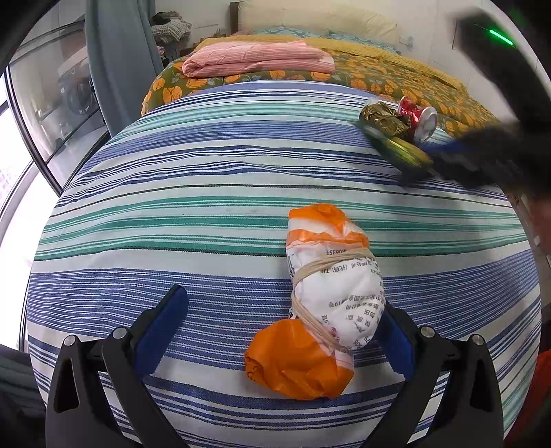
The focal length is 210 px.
### Determine the additional camera distance of the point at (x=420, y=115) over the point at (x=391, y=265). Tell me briefly.
2.4 inches behind.

### Determine the additional camera distance of the point at (x=249, y=64) over the point at (x=104, y=248). Tell me briefly.
9.1 inches behind.

### Determine the additional camera distance of the point at (x=360, y=84) over the point at (x=267, y=253). Tell me briefly.
9.4 inches behind.

